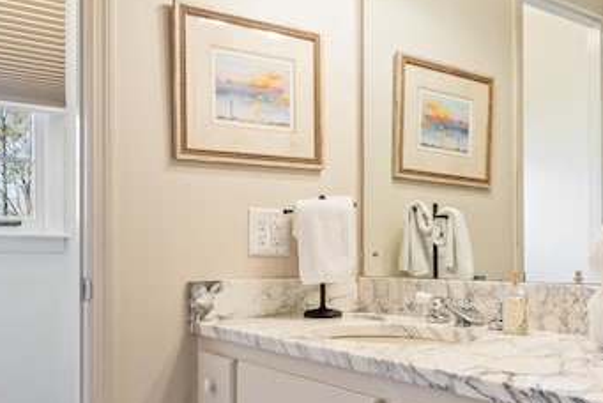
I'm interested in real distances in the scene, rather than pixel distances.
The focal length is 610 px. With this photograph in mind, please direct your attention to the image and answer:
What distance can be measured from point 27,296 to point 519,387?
203 centimetres

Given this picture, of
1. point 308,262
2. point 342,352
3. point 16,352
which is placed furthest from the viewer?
point 16,352

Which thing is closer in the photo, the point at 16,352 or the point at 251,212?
the point at 251,212

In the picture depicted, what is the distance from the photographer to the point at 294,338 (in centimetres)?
121

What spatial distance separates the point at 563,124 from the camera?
1.39 metres

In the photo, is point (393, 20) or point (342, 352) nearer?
point (342, 352)

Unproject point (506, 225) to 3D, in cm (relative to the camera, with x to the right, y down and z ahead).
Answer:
(51, 6, 150)

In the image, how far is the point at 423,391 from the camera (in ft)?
2.96

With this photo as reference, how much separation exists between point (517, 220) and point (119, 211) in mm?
975

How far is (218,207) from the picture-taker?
65.6 inches

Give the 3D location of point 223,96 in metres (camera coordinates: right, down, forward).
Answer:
(-0.21, -0.28, 1.69)

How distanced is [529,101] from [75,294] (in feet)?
5.93

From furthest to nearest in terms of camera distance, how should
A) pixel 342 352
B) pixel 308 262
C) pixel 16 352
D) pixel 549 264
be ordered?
1. pixel 16 352
2. pixel 308 262
3. pixel 549 264
4. pixel 342 352

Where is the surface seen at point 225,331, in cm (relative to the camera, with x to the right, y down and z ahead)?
(-18, 31, 142)

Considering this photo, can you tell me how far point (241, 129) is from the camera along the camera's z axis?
5.62ft

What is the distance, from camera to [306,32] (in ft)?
6.03

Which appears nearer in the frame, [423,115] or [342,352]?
[342,352]

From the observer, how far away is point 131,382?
151 cm

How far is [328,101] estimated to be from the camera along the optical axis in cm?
187

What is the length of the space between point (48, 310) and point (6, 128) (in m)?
0.75

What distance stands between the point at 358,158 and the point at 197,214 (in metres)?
0.56

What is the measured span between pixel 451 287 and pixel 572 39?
2.16ft

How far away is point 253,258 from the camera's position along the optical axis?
1.71 meters
